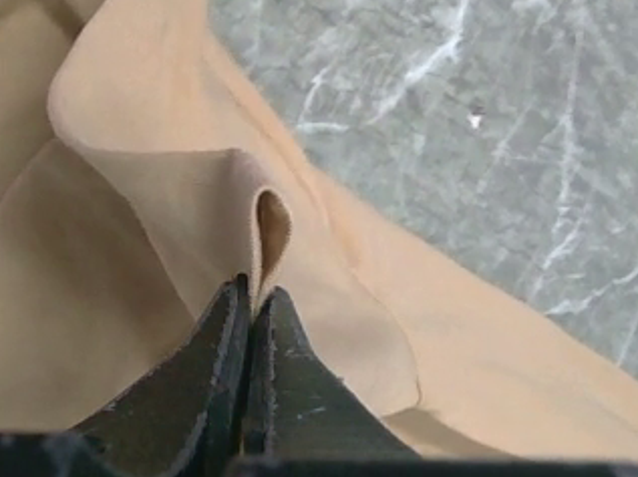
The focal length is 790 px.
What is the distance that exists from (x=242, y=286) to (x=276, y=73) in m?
0.210

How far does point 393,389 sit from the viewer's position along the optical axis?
33.5 centimetres

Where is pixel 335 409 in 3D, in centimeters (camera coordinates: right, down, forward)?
(0.2, 1.9, 8.8)

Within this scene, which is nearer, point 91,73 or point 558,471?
point 558,471

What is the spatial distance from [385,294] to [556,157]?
0.180 meters

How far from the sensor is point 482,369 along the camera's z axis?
396 mm

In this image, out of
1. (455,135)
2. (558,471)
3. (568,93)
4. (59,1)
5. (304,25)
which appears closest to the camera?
(558,471)

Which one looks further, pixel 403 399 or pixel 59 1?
pixel 403 399

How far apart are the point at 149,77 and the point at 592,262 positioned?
352 millimetres

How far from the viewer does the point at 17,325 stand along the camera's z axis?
10.23 inches

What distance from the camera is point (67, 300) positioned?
10.54 inches

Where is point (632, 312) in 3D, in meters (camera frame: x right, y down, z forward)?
(0.211, 0.050, 0.538)

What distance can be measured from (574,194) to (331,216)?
0.216 m

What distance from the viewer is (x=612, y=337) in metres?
0.521

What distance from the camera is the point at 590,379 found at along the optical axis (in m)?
0.464

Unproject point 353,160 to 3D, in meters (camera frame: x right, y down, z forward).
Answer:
(0.016, -0.037, 0.365)

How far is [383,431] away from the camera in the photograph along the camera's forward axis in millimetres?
80

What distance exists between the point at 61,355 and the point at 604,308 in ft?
1.198

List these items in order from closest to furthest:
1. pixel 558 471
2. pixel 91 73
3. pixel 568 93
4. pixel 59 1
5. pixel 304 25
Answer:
1. pixel 558 471
2. pixel 91 73
3. pixel 59 1
4. pixel 304 25
5. pixel 568 93

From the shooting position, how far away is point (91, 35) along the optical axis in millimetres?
220

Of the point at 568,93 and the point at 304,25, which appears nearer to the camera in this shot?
the point at 304,25

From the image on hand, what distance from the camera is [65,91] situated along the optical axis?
8.26 inches

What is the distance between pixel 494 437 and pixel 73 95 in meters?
0.280
